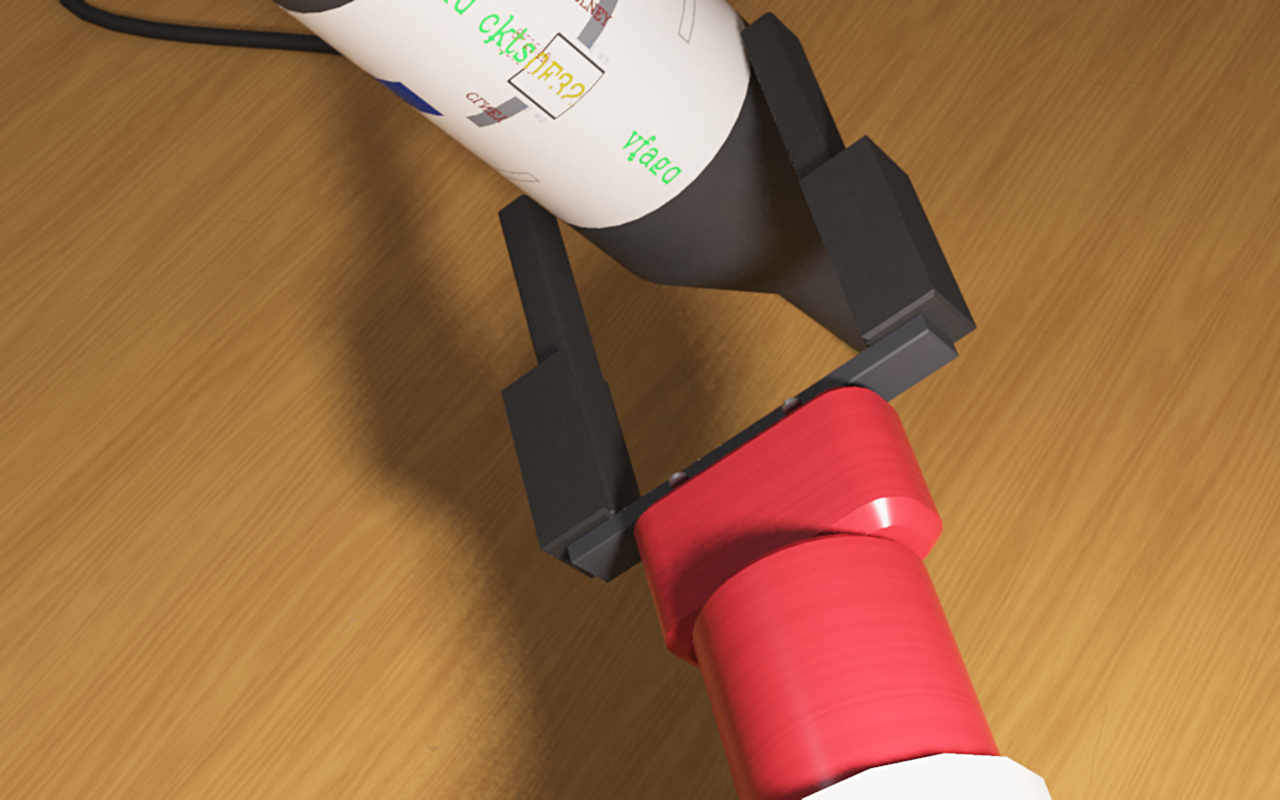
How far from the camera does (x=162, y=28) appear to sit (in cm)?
80.3

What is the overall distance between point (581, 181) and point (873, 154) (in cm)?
8.4

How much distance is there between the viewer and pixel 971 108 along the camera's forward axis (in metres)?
0.793

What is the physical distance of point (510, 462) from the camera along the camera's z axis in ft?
2.212

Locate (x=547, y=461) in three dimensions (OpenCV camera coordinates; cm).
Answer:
(-2.4, 1.6, 53.3)

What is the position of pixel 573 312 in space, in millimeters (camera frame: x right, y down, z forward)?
(-18, -24, 568)

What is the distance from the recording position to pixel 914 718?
1.400 ft

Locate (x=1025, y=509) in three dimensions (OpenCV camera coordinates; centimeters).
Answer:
(12.3, 3.5, 66.6)

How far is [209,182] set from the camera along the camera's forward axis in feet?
2.482

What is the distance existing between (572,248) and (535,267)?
168 mm

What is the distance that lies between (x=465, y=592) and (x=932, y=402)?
0.171 m

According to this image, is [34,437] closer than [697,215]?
No

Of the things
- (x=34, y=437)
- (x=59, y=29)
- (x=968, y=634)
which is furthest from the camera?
(x=59, y=29)

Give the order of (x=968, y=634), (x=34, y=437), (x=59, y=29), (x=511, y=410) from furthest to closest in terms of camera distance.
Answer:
(x=59, y=29) > (x=34, y=437) > (x=968, y=634) > (x=511, y=410)

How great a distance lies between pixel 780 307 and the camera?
0.722 meters

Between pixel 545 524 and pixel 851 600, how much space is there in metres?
0.106

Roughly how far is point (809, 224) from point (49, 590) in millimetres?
256

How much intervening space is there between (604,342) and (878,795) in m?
0.322

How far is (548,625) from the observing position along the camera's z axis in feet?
2.076

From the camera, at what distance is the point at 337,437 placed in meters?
0.679

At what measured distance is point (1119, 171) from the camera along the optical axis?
30.38 inches

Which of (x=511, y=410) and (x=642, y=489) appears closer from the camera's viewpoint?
(x=511, y=410)
